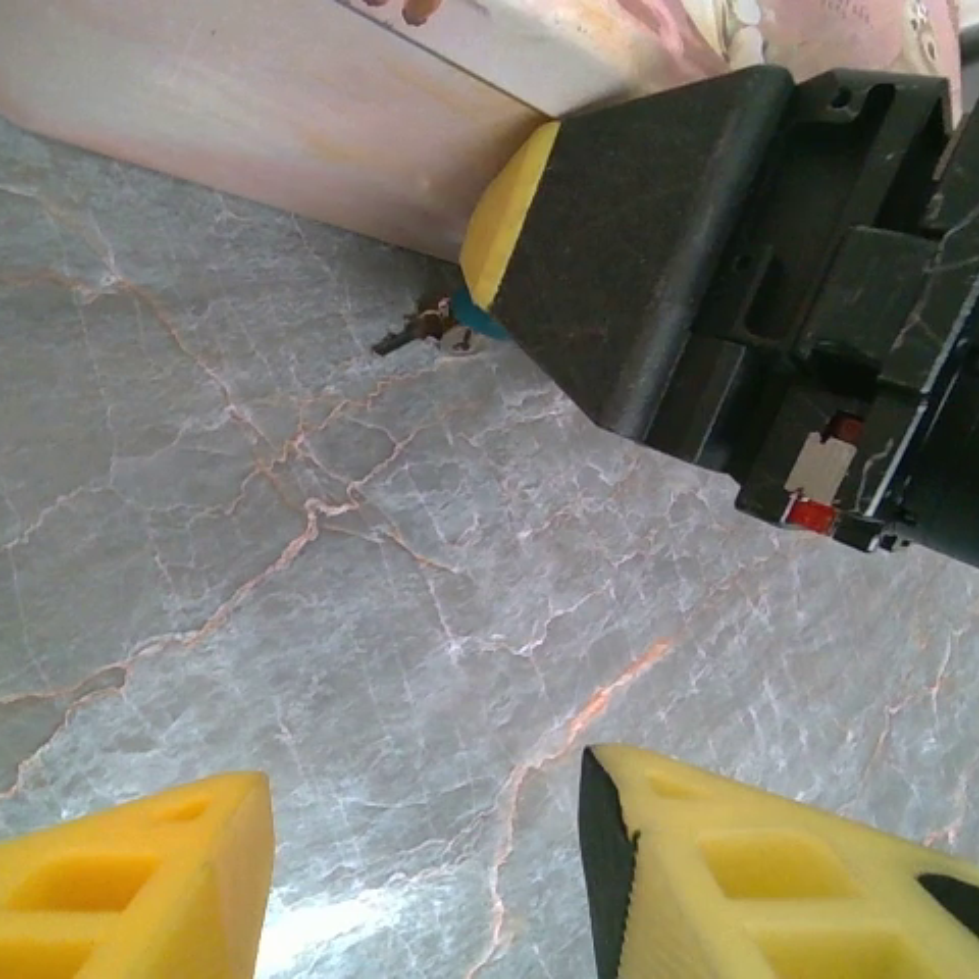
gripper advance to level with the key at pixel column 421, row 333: 13.8 centimetres
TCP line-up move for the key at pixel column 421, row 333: 0.2 centimetres to the left and 1.8 centimetres up
